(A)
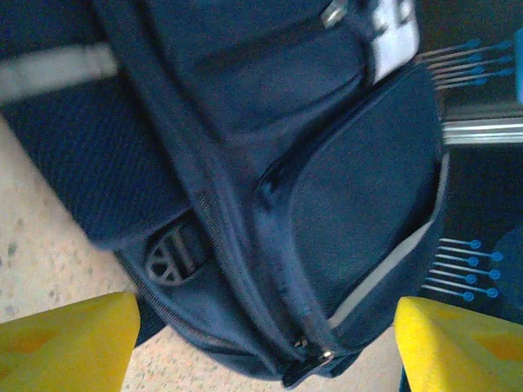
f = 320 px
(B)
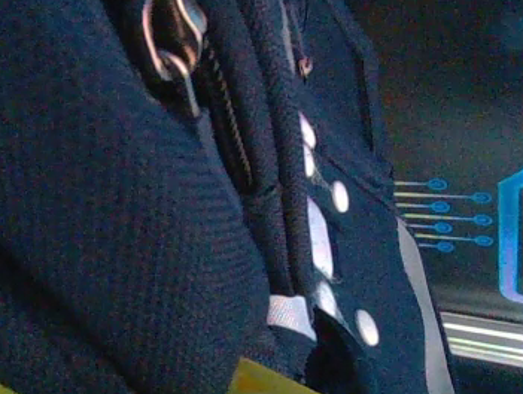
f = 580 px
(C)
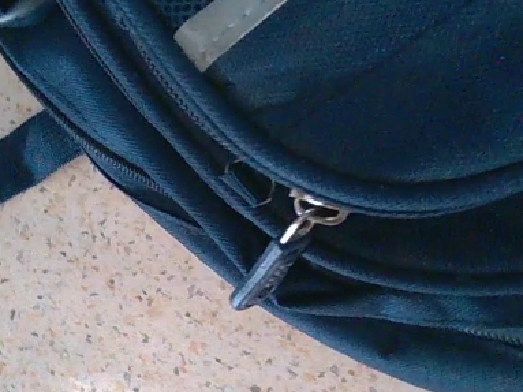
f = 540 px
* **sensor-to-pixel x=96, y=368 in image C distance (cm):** 20.5
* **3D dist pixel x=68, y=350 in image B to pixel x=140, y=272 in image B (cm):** 1.2
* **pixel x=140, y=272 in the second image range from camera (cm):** 6.4
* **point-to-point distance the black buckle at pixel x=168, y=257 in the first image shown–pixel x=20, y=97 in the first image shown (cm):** 9.1
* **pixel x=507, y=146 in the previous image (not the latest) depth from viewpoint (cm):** 53.7
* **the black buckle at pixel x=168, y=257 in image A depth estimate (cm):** 16.1
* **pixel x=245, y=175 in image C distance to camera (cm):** 12.4
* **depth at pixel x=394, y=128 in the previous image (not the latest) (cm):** 55.4
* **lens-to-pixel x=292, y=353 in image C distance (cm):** 19.2
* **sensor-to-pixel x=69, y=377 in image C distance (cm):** 20.7
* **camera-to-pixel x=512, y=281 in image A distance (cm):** 61.9
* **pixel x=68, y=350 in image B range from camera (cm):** 6.4
